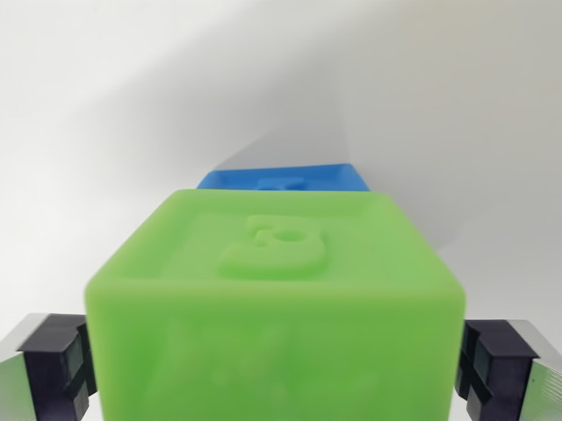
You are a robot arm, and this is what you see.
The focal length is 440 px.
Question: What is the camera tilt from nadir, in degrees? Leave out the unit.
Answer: 17

